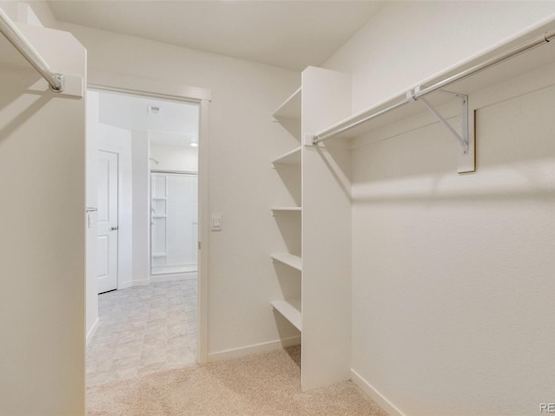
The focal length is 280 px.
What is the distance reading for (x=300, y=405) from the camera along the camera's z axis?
66.1 inches

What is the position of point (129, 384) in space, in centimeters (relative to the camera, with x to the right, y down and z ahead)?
(-100, 120, 196)

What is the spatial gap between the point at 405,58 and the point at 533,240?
1142mm

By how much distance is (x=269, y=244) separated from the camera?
2.41 metres

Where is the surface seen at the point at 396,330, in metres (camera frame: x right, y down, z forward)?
(0.67, 0.69, 1.56)

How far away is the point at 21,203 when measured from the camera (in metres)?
1.12

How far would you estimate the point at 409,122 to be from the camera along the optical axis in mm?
1462

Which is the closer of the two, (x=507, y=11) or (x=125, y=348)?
(x=507, y=11)

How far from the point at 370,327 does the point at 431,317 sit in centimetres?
49

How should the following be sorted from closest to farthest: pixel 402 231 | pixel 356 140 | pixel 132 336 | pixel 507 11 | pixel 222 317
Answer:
pixel 507 11 < pixel 402 231 < pixel 356 140 < pixel 222 317 < pixel 132 336

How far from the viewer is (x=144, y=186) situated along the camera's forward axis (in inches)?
182

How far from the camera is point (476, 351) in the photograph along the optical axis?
1134 millimetres

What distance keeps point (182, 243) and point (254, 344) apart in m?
3.60

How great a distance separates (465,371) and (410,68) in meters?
1.51

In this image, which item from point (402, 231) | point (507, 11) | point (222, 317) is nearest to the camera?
point (507, 11)

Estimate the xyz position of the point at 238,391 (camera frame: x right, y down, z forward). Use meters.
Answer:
(-0.25, 1.19, 1.84)

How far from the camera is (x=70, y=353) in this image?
1170 millimetres

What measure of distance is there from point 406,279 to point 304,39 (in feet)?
5.88

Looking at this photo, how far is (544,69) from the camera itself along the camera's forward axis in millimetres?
908

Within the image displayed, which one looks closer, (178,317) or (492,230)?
(492,230)

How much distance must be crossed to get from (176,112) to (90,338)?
104 inches

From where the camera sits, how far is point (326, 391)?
5.94ft

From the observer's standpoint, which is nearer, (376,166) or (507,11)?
(507,11)
